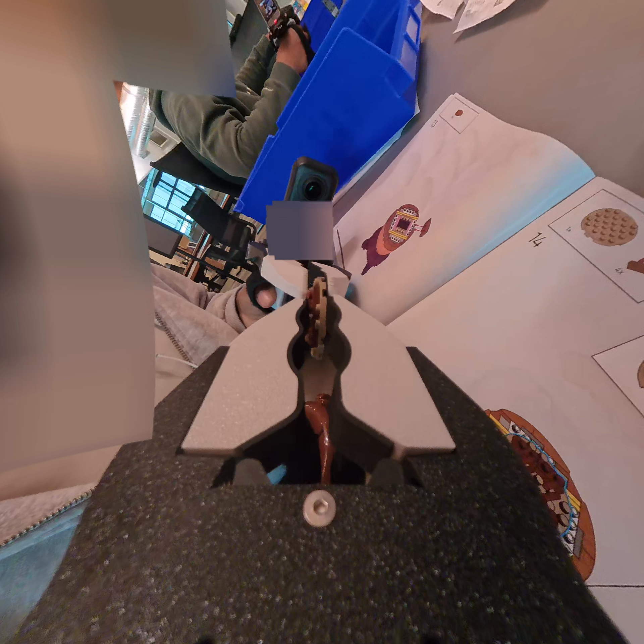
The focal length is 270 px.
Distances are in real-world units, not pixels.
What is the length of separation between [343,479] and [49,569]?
18.6 centimetres

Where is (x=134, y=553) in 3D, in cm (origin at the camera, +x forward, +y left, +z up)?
(4.4, 3.0, -3.7)

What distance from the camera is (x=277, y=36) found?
70.8cm

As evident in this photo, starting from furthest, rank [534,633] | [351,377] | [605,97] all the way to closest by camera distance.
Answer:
[605,97]
[351,377]
[534,633]

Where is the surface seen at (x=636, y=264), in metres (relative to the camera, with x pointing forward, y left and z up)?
(0.107, -0.124, 0.023)

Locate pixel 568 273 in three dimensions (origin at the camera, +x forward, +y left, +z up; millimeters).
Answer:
(124, -113, 22)

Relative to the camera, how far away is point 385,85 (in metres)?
0.264

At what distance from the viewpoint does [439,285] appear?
0.597 ft

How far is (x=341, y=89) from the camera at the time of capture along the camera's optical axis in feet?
0.887

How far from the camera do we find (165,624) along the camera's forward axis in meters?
0.038

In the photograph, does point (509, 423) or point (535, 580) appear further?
point (509, 423)

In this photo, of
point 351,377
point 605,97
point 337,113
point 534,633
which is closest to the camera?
point 534,633

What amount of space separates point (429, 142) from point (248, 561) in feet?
1.048

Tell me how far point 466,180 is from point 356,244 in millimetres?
121

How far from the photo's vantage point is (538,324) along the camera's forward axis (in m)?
0.126

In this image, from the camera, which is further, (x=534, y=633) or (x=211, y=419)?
(x=211, y=419)

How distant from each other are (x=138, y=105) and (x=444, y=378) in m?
5.940

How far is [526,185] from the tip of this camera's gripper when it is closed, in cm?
12.9

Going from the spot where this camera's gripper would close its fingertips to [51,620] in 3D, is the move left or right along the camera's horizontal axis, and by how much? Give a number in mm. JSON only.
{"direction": "left", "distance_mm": 39}

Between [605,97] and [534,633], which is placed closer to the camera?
[534,633]

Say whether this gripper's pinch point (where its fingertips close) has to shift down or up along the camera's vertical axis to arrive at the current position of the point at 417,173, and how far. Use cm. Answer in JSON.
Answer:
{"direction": "up", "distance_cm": 12.8}

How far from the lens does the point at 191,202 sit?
86.99 inches

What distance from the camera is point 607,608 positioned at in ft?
0.269

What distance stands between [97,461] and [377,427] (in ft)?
0.788

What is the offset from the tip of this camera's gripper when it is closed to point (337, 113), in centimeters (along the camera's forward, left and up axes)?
(14.7, -1.8, 21.4)

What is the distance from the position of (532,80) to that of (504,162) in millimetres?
80

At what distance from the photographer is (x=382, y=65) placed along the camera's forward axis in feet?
0.822
